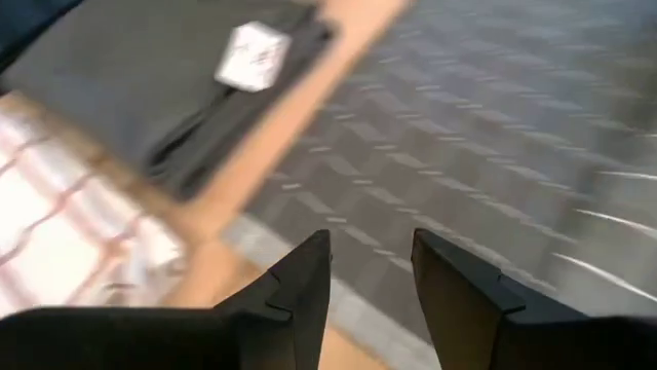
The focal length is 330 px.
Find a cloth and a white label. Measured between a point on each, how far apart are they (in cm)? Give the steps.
Cloth: pixel (117, 67), depth: about 27.5 cm
White label: pixel (257, 50), depth: about 25.2 cm
Offset in the image plane: about 12.2 cm
Depth offset = 27.5 - 25.2 = 2.3 cm
Straight-line distance = sqrt(offset in the image plane^2 + depth offset^2) = sqrt(12.2^2 + 2.3^2) = 12.4 cm
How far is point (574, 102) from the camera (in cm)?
23.5
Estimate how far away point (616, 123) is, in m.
0.223
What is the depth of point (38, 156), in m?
0.243
